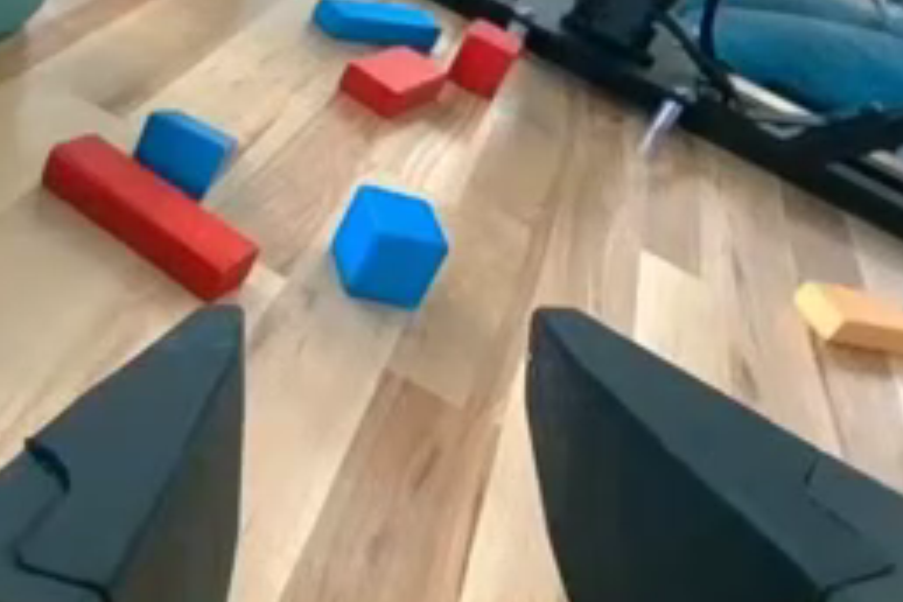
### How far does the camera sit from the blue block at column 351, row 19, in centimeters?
61.0 cm

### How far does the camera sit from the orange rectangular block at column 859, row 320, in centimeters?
53.4 cm

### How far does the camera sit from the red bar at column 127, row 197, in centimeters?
37.7 cm

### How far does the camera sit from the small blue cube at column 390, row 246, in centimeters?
39.9 cm

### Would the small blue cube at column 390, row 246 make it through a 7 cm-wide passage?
yes

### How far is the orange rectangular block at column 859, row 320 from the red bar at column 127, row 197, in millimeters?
363 mm

